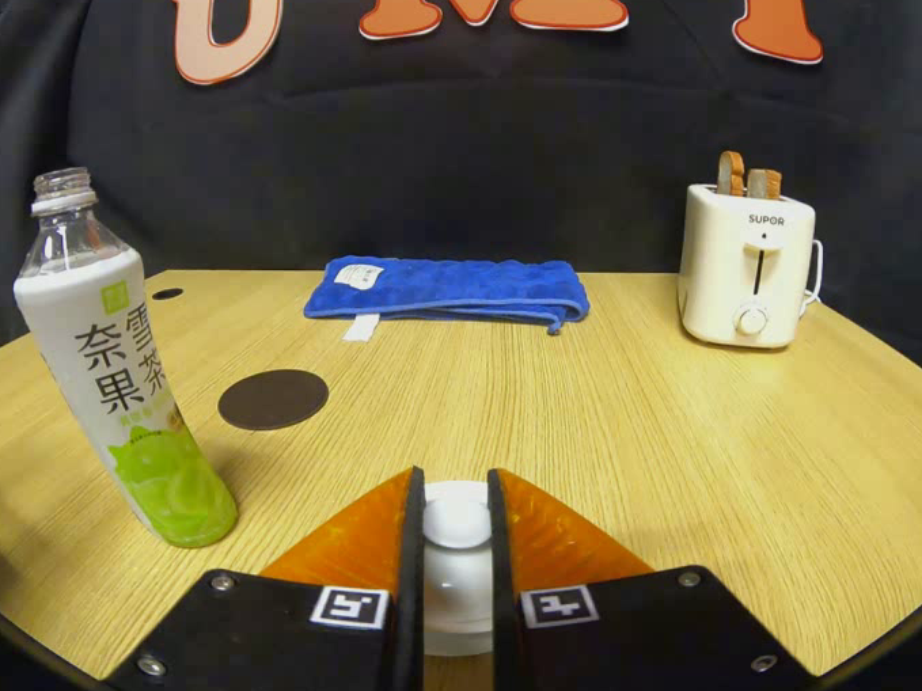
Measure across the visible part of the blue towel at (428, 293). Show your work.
Real size ≈ 34.0 cm
Edges: (316, 291), (587, 298)
Apparent size = √((587 − 316)² + (298 − 291)²) = 271 px
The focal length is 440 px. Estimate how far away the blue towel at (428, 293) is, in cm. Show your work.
Distance = focal length × real size / apparent size = 440 × 34.0 / 271 = 55.2 cm
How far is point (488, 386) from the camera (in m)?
0.337
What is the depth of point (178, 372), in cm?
35.8
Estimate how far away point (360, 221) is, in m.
0.655
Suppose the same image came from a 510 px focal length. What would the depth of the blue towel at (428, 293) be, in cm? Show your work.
Distance = focal length × real size / apparent size = 510 × 34.0 / 271 = 64.0 cm
